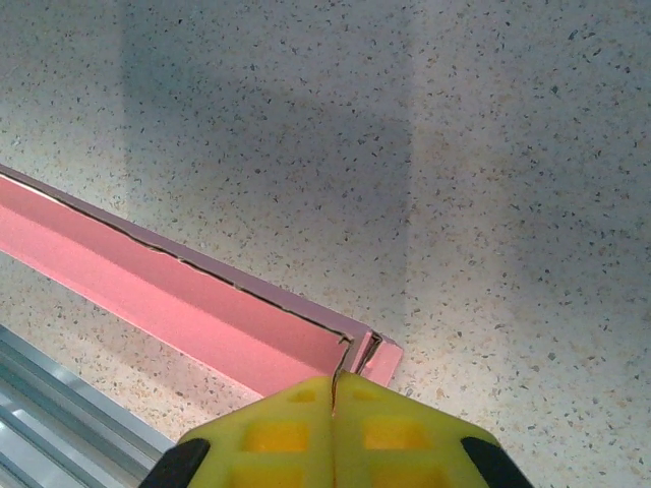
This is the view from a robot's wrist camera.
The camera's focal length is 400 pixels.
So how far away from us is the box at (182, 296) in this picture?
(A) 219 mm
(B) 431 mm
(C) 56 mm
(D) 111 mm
D
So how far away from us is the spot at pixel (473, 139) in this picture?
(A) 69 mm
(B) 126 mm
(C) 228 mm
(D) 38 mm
C
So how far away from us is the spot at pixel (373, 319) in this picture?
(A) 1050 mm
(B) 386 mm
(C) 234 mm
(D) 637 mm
C
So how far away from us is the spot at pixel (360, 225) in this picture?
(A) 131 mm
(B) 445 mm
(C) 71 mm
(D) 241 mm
D
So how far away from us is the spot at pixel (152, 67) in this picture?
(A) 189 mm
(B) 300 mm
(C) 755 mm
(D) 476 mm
B
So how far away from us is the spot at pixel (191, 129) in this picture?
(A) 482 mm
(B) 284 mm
B
